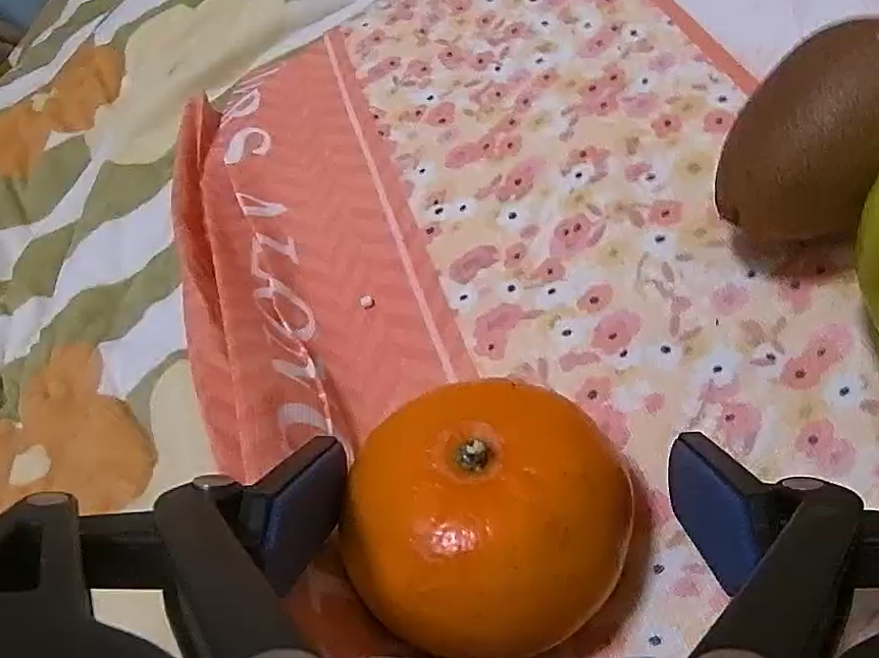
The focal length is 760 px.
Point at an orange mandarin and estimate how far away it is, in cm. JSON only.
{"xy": [487, 518], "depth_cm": 12.3}
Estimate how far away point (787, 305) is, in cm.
16.8
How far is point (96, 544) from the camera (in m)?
0.086
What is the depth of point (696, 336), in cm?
17.4
